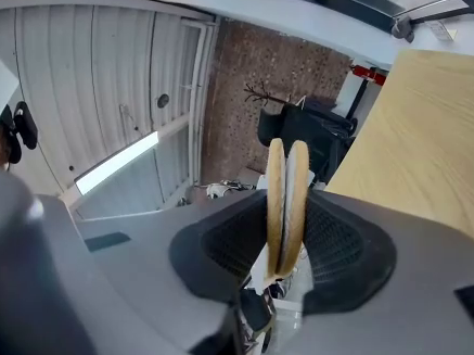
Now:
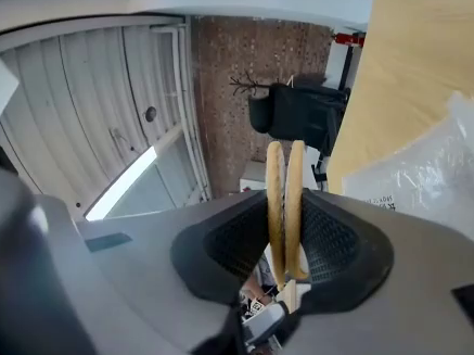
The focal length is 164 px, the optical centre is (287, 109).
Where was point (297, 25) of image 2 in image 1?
[320, 49]
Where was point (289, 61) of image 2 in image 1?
[304, 80]
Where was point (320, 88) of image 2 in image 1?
[328, 113]
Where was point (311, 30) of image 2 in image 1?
[332, 56]
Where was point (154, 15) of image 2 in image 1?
[188, 8]
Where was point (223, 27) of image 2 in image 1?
[250, 35]
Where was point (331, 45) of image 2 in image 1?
[347, 74]
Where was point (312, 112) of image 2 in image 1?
[318, 138]
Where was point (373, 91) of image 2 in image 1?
[377, 142]
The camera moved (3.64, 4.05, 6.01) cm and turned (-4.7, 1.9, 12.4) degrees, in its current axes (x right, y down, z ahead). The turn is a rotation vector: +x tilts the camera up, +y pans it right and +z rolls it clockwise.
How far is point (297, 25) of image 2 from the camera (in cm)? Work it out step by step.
Same point in image 1: (320, 49)
Lens distortion: too large to triangulate
Estimated depth ≈ 220.7 cm
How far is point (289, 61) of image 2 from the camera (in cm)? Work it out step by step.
Same point in image 1: (304, 80)
Lens distortion: small
Corrected for the turn = (304, 80) rotated by (4.7, -1.9, -12.4) degrees = (291, 64)
Parallax in y = 64 − 61 = 3 px, too small to triangulate
Estimated depth ≈ 242.6 cm
